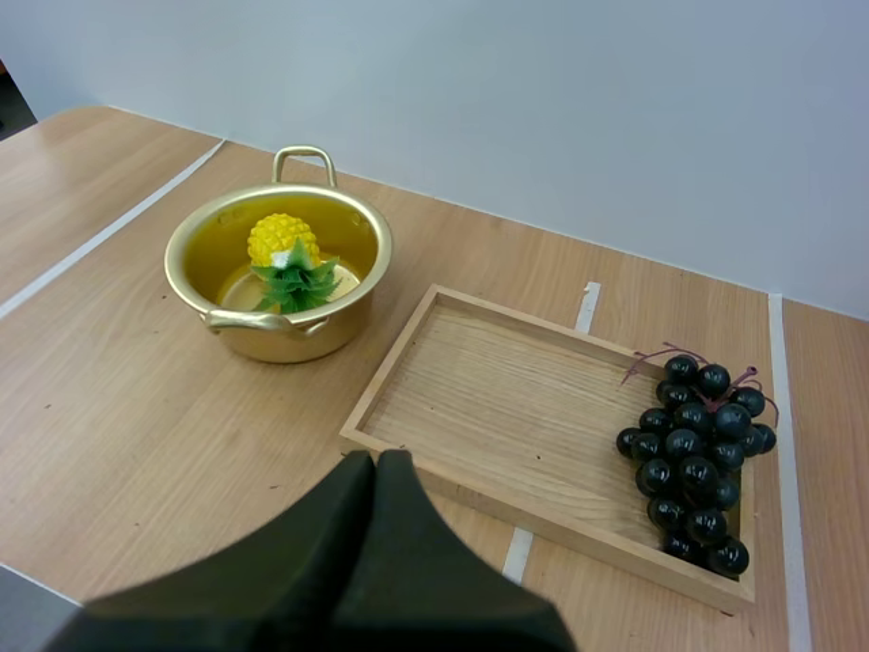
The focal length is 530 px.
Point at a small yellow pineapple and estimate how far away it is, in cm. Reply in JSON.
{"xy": [276, 231], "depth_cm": 42.0}
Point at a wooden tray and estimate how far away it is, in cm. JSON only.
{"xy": [508, 406], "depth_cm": 38.6}
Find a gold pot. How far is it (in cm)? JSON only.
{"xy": [209, 272], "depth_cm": 42.6}
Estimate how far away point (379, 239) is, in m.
0.41
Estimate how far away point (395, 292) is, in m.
0.47
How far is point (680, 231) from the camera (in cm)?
49.0
